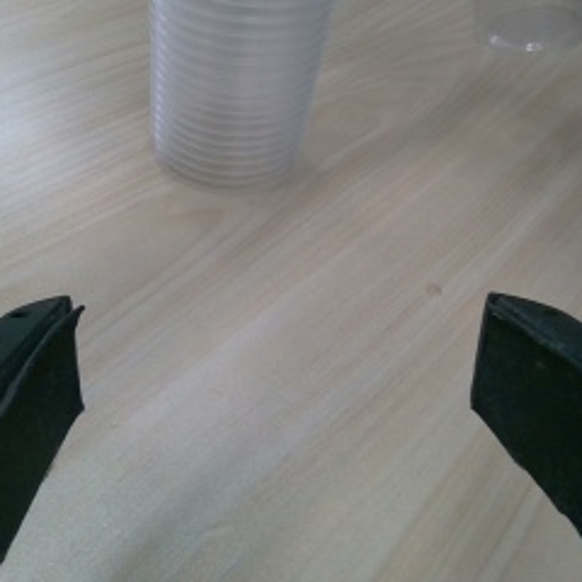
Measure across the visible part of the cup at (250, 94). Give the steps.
Real span ≈ 6.6 cm
Edges: (151, 94), (311, 94)
Span in the image = 311 - 151 = 160 px
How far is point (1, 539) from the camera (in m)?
0.07
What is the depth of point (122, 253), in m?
0.21
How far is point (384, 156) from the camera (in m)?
0.26
